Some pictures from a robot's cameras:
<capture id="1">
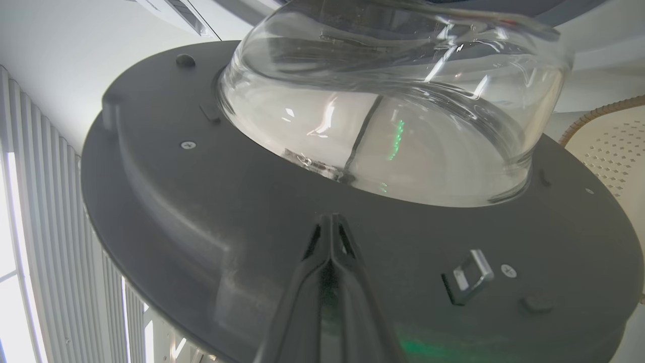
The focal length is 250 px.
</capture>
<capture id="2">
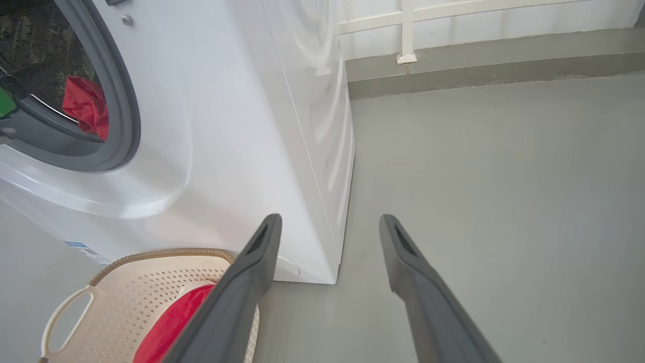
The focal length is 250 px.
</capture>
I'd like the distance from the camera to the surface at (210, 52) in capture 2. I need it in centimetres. 17.7
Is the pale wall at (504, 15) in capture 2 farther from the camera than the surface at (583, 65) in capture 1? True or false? True
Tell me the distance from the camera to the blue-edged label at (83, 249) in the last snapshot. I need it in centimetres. 52.4
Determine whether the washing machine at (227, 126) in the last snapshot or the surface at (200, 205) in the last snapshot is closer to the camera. washing machine at (227, 126) in the last snapshot
